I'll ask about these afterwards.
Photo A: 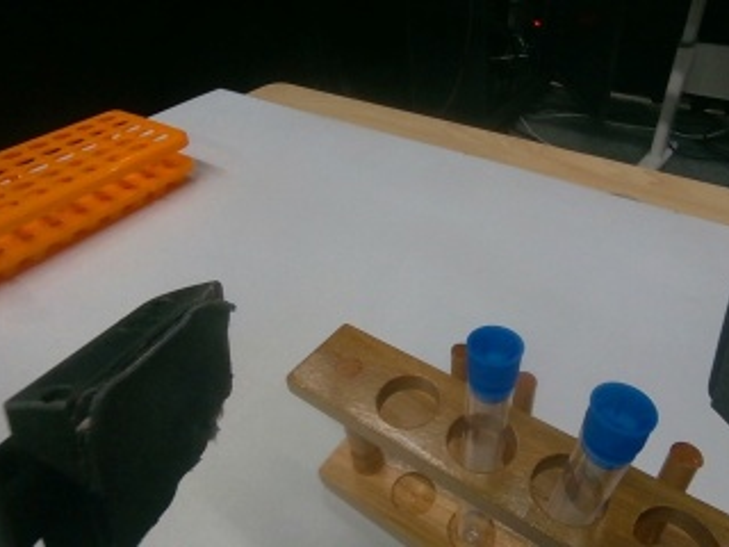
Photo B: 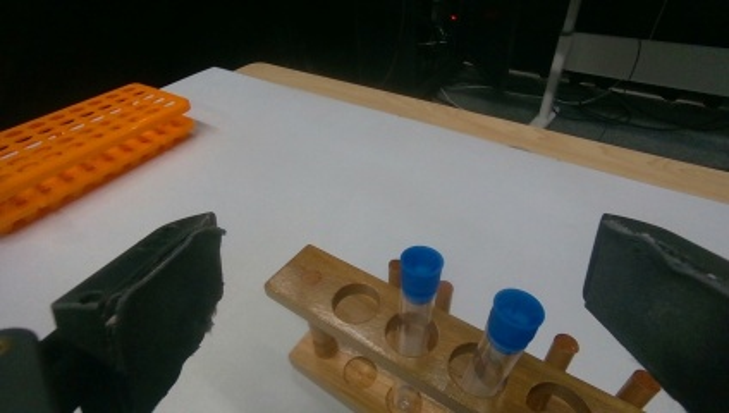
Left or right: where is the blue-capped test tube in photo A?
right

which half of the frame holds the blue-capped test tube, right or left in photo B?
right

